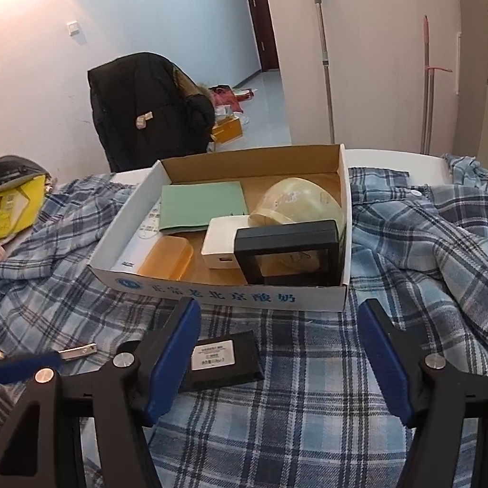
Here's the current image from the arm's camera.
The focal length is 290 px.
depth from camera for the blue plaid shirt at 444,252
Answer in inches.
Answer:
7.7 inches
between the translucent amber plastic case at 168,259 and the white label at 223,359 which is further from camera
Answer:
the translucent amber plastic case
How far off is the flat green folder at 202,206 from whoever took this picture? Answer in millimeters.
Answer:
312 millimeters
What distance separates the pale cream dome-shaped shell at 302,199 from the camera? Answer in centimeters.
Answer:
21.1 centimeters
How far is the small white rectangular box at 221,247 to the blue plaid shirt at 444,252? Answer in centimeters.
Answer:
18.7 centimeters
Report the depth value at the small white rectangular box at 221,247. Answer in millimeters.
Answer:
257 millimeters
